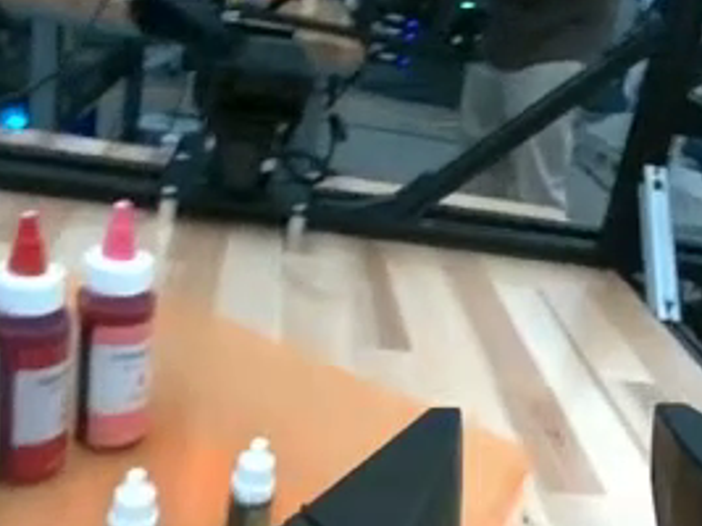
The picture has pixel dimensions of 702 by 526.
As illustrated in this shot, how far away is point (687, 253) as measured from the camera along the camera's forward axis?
859 millimetres

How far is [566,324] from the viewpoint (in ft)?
2.249

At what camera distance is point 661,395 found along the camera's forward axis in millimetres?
584

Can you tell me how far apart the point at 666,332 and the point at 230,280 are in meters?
0.364

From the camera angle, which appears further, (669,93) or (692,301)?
(692,301)

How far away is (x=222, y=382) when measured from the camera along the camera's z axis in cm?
44.1

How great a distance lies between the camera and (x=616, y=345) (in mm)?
660

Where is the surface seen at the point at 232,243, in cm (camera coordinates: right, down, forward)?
(-9.5, -1.6, 73.6)

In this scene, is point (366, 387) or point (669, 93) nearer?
point (366, 387)

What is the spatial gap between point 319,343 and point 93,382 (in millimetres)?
196

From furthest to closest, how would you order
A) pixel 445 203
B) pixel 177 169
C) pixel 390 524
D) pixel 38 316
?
pixel 445 203 → pixel 177 169 → pixel 38 316 → pixel 390 524

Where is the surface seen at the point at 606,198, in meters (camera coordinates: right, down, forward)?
(0.278, -0.071, 0.903)

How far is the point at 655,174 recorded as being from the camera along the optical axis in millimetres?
794

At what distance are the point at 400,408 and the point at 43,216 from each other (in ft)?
1.469

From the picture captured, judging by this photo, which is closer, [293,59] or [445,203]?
[293,59]

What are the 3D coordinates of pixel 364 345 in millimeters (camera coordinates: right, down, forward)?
(11, 58, 595)

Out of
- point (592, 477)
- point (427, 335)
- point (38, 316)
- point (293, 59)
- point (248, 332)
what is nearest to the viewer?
point (38, 316)

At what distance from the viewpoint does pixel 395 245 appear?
2.612 ft

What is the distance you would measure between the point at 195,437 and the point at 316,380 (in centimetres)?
9.0

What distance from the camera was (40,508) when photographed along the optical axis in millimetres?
396

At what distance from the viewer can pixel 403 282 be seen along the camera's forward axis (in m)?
0.713

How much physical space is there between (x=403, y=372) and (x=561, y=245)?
331mm
